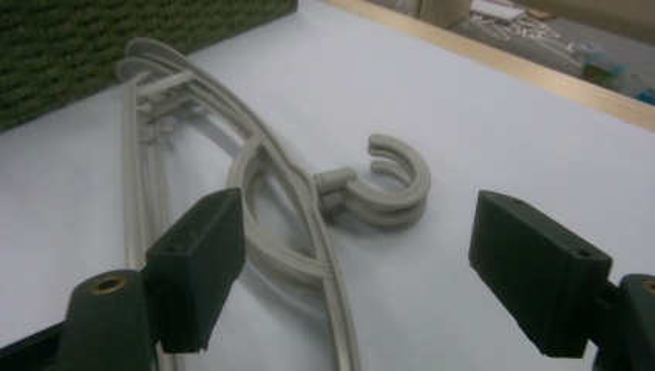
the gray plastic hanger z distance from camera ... 28.9 centimeters
